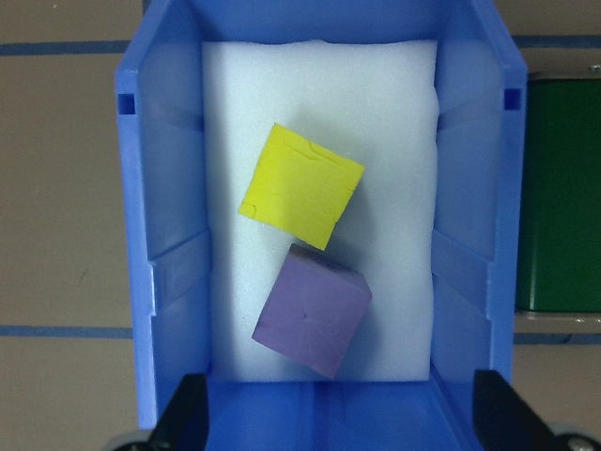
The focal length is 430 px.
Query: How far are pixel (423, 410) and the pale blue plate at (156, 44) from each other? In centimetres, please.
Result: no pale blue plate visible
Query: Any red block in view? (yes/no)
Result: no
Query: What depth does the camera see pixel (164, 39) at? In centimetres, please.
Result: approximately 25.2 cm
